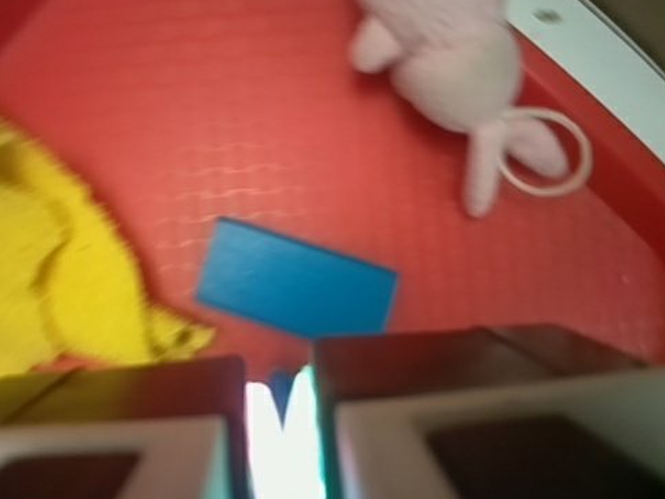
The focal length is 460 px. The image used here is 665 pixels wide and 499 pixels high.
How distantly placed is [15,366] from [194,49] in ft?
0.427

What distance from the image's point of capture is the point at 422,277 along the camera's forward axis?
169 mm

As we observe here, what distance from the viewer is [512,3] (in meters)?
0.179

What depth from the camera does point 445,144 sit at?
0.559 ft

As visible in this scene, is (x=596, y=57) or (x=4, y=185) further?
(x=596, y=57)

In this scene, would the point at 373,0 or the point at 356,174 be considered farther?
the point at 356,174

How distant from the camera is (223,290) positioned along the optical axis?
0.473 feet

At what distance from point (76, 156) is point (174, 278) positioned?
0.186ft

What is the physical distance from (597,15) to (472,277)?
0.121 metres

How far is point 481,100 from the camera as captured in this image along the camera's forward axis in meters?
0.140

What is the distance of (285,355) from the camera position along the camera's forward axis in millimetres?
161

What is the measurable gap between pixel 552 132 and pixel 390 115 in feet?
0.181

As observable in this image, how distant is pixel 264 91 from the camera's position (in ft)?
0.532

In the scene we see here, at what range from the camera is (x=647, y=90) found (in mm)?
187

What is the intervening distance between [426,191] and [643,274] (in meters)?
0.092

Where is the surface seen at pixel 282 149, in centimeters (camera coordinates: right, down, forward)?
(-1.8, -3.6, 16.3)

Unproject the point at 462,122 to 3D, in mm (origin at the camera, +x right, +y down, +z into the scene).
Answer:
(41, -40, 145)

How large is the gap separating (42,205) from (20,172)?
0.013 metres

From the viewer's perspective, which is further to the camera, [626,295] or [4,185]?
[626,295]

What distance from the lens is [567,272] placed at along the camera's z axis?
0.579ft

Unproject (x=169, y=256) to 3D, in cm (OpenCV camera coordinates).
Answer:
(-5.8, 0.3, 15.8)
